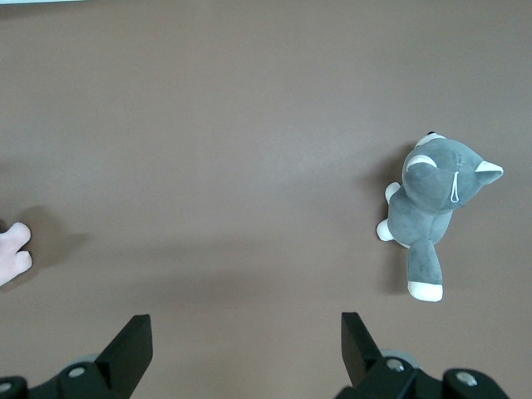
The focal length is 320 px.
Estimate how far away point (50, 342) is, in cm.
62.7
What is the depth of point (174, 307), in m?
0.624
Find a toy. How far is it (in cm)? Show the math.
Position in the image: (15, 262)
Opposite edges: (16, 223), (16, 275)
Size in the image = 275 − 223 = 52 px
Actual size ≈ 9.7 cm
Distance = focal length × actual size ÷ size in the image = 320 × 9.7 ÷ 52 = 59.7 cm
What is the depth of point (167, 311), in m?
0.625
